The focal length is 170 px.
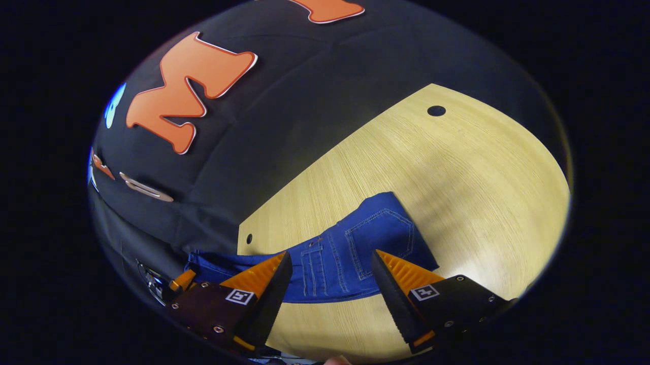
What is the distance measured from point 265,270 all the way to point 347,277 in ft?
0.616

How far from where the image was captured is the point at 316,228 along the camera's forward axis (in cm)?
39.8

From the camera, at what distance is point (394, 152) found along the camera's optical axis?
14.02 inches

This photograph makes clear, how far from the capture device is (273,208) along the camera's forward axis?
59.3cm

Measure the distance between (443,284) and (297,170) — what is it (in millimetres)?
544

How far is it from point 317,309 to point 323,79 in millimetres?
593

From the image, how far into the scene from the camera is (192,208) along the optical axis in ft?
1.778

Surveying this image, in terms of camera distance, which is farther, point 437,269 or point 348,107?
point 348,107

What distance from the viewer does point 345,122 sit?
1.468 feet

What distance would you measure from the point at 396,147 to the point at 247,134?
0.380 meters

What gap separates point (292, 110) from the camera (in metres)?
0.359

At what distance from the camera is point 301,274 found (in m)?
0.310

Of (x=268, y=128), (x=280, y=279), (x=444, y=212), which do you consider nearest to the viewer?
(x=280, y=279)

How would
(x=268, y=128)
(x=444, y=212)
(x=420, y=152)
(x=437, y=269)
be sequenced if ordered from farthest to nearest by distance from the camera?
(x=268, y=128)
(x=420, y=152)
(x=444, y=212)
(x=437, y=269)

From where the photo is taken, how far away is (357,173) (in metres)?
0.402

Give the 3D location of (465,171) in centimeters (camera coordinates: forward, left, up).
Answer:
(21.5, -25.4, 3.2)

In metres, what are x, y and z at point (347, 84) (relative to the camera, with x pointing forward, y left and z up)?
(0.333, -0.052, 0.294)

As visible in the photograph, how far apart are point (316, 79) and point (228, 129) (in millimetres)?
254

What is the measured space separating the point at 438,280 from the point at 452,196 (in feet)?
0.679

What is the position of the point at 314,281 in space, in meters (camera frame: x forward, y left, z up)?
(0.279, 0.025, -0.219)

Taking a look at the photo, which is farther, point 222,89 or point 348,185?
point 348,185

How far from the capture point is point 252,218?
681mm

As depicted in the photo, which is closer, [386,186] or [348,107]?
[386,186]
